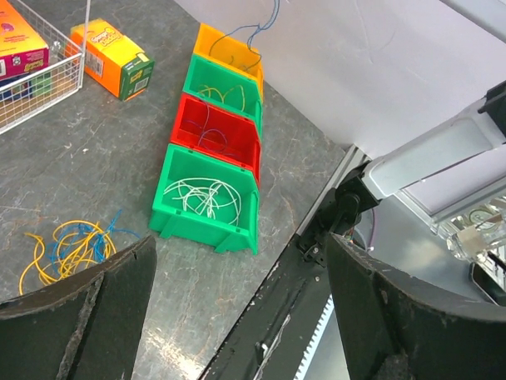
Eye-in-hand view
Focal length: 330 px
<question>By how much should the gripper move forward to bring its tips level with the green plastic bin at pixel (183, 162) (centimeters)? Just the number.</question>
<answer>29.5</answer>
<question>What lateral correction lines the TCP up with the green plastic bin at pixel (183, 162) (centimeters)?</question>
<answer>9.2 to the left</answer>
<question>How far is the orange box at pixel (9, 50) in front of your fingers, counting only the gripper's forward direction (centimeters)? Just the number.</question>
<answer>32.3</answer>
<question>How far do the fingertips need to slide left or right to match up with the orange box at pixel (9, 50) (centimeters)?</question>
<answer>28.9 to the left</answer>
